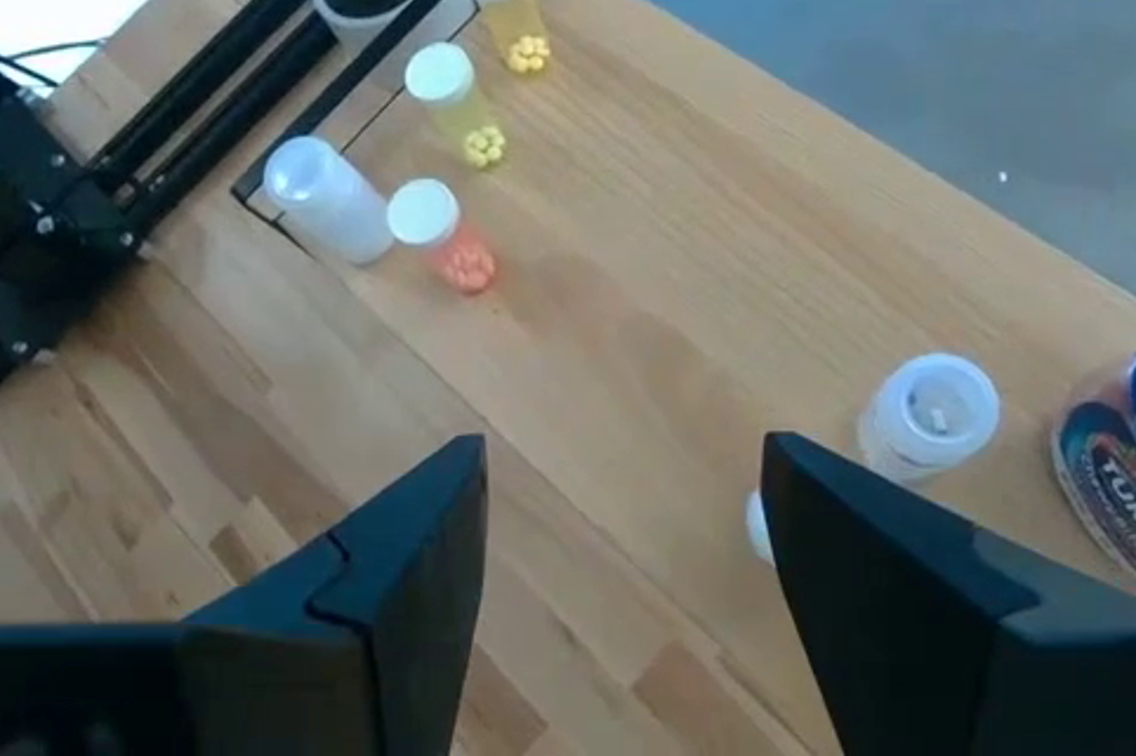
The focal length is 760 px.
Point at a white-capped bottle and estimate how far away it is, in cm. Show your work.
Position in the image: (321, 191)
Edges: (277, 148), (382, 253)
Apparent span = √((382 - 277)² + (253 - 148)²) = 148 px
Real span ≈ 6.4 cm
Depth = focal length · real span / apparent span = 760 · 6.4 / 148 = 32.9 cm
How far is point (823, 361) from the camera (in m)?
0.294
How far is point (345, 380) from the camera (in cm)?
50.4
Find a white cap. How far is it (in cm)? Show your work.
Position in the image: (425, 206)
Edges: (387, 213), (460, 213)
Apparent span = 460 - 387 = 73 px
Real span ≈ 2.8 cm
Depth = focal length · real span / apparent span = 760 · 2.8 / 73 = 29.2 cm
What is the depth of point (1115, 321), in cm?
27.5
